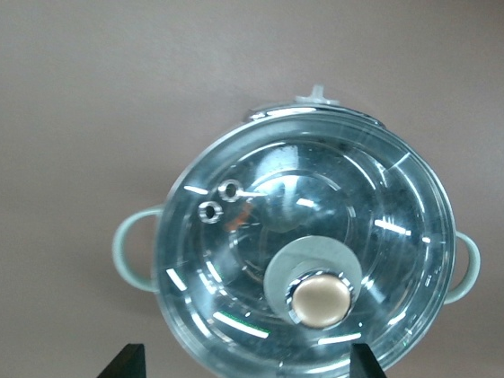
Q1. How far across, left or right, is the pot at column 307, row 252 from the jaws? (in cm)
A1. 3.6 cm to the right, approximately.

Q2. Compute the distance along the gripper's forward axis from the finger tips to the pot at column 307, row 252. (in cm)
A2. Looks like 7.7 cm.

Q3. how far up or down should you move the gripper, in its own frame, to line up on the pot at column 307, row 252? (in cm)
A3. It's 3.3 cm up in the gripper's frame.

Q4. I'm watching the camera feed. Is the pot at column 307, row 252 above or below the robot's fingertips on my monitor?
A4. The pot at column 307, row 252 appears above the robot's fingertips in the image.

